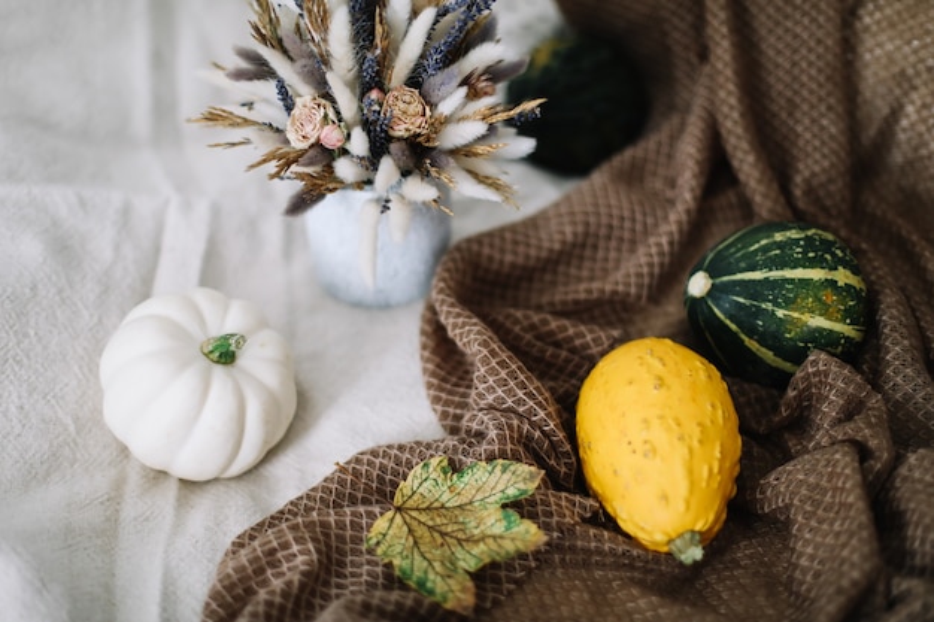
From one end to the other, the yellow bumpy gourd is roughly 11.0cm.
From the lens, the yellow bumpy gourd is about 59.3cm away.
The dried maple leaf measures 8.3cm across.
